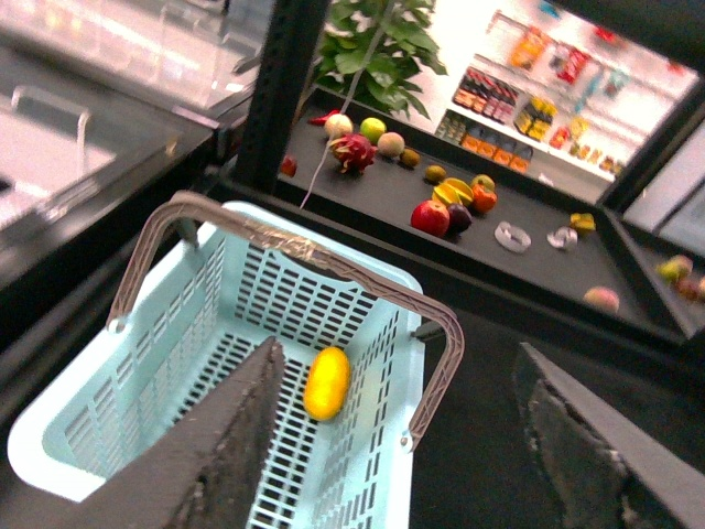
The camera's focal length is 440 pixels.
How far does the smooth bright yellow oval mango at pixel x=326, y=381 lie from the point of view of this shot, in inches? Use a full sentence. Along the camera's viewing axis, the smooth bright yellow oval mango at pixel x=326, y=381 is 23.4 in out.
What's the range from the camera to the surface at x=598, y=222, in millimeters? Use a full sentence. Looking through the camera, the surface at x=598, y=222 is about 1648 mm away.
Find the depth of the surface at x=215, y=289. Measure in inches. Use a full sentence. The surface at x=215, y=289 lies at roughly 23.8 in from the camera.
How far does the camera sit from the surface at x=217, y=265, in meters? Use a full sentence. From the lens, the surface at x=217, y=265 is about 0.585 m away.
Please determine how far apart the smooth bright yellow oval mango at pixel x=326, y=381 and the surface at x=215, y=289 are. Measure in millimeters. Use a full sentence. Between the smooth bright yellow oval mango at pixel x=326, y=381 and the surface at x=215, y=289, the distance is 198 mm.
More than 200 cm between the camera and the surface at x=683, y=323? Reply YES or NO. NO
